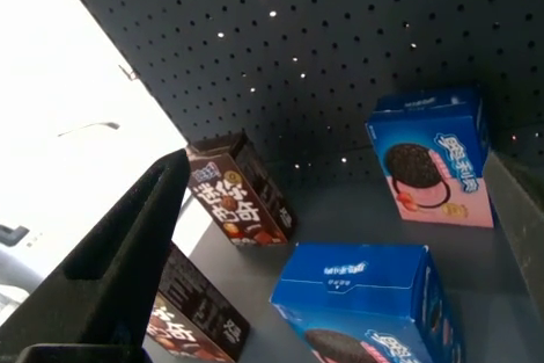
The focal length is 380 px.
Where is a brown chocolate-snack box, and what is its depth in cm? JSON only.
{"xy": [233, 187], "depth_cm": 44.3}
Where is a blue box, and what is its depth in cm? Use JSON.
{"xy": [426, 125], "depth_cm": 32.3}
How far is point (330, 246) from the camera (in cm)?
25.9
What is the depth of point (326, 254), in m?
0.254
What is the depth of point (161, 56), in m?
0.477
